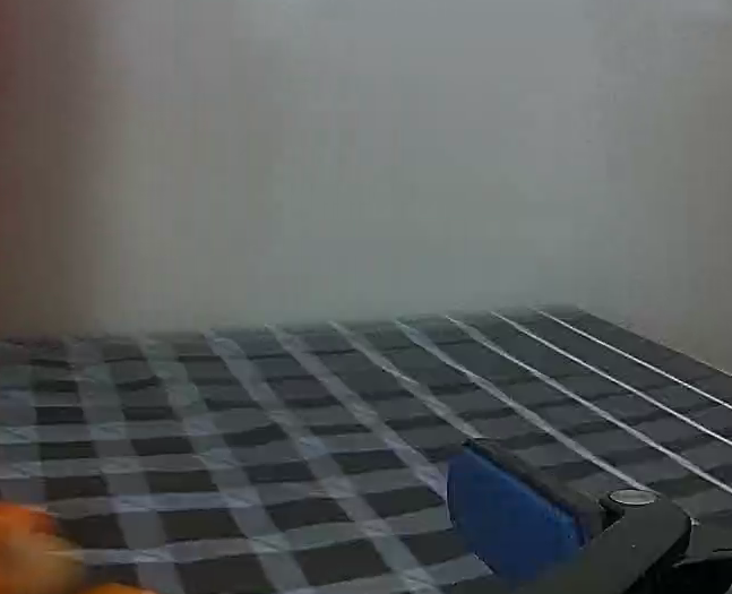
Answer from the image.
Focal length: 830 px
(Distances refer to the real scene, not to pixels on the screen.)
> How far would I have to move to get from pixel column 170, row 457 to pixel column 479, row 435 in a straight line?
163 millimetres
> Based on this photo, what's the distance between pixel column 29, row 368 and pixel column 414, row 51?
352 millimetres
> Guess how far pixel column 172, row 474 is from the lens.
366 millimetres
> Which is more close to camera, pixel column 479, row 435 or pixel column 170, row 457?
pixel column 170, row 457
